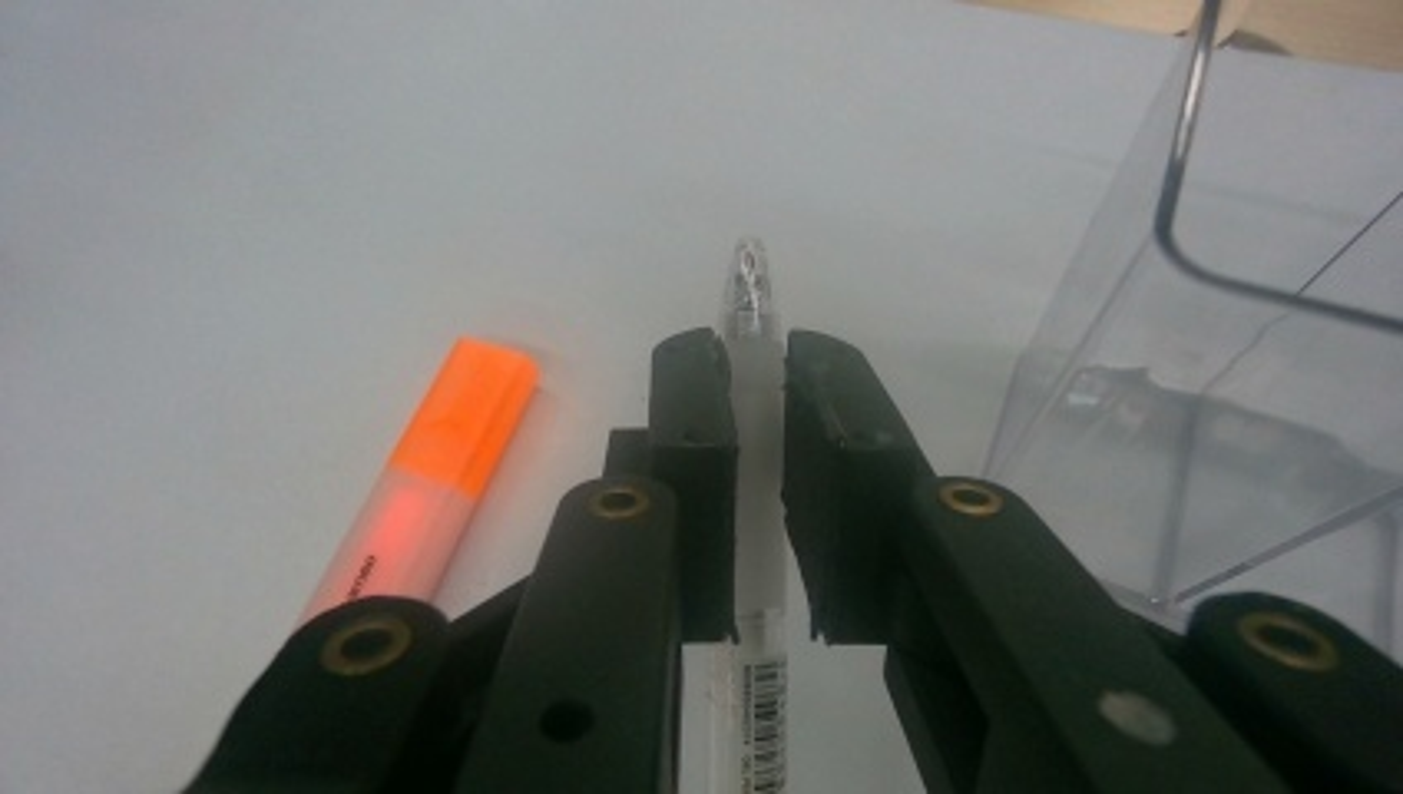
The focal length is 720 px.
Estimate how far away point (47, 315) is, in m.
0.233
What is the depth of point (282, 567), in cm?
18.3
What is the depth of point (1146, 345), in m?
0.092
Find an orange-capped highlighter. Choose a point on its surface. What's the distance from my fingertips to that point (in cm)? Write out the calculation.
Where the fingertips would meet: pixel (756, 452), depth ≈ 11.2 cm
Orange-capped highlighter: pixel (392, 557), depth ≈ 16.6 cm
Ahead = object depth - fingertip depth = 16.6 - 11.2 = 5.4 cm
Right of the fingertips ≈ -8.0 cm
Down from the fingertips ≈ 2.8 cm
Distance = sqrt(ahead^2 + right^2 + down^2) = sqrt(5.4^2 + (-8.0)^2 + 2.8^2) = 10.0 cm
